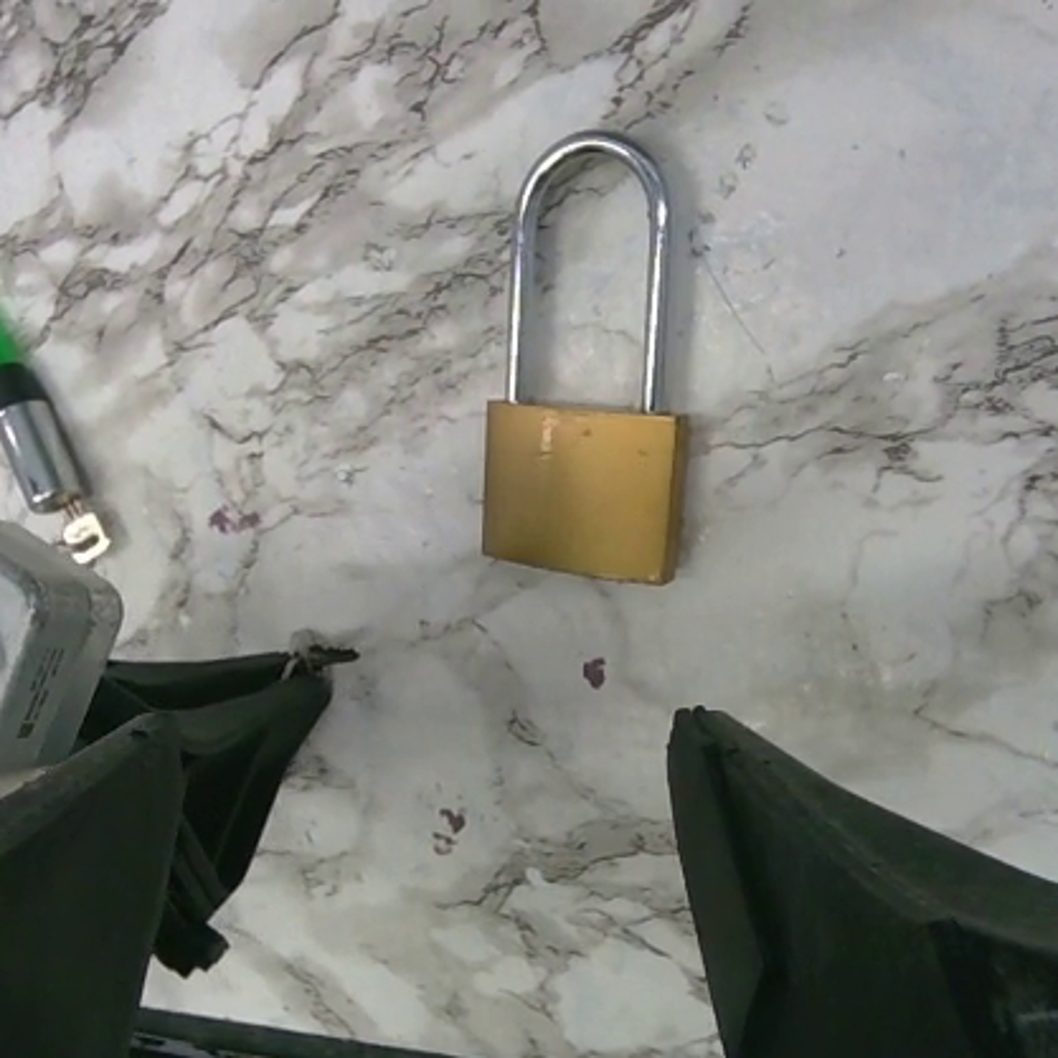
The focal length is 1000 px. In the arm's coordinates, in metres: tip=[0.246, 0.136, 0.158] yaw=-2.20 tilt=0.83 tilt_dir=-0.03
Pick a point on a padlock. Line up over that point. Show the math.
Padlock: at (582, 483)
Where the gripper would land: (730, 576)
Offset right in the picture ~ -0.036 m
Offset up in the picture ~ 0.026 m
Picture right, in the arm's axes = (cos(yaw), sin(yaw)) = (cos(-2.20), sin(-2.20)) = (-0.589, -0.808)
Picture up, in the arm's axes = (-sin(yaw), cos(yaw)) = (0.808, -0.589)
Move = offset right * picture right + offset up * picture up = -0.036 * (-0.589, -0.808) + 0.026 * (0.808, -0.589) = (0.042, 0.014) m
Target = tip + move = (0.246, 0.136) + (0.042, 0.014) = (0.288, 0.150) m
Length of the move = sqrt(0.042**2 + 0.014**2) = 0.044 m
Lined up before the move (within 0.02 m)? 0.044 >= 0.02, so no
